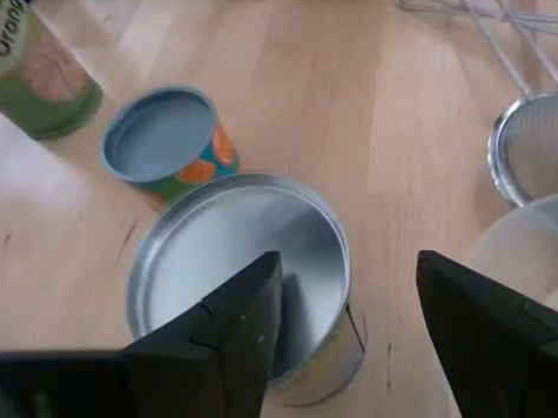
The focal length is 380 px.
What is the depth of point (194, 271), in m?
0.121
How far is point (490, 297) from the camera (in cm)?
7.5
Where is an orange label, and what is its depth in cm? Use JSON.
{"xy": [162, 141], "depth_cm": 20.0}
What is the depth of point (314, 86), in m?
0.277
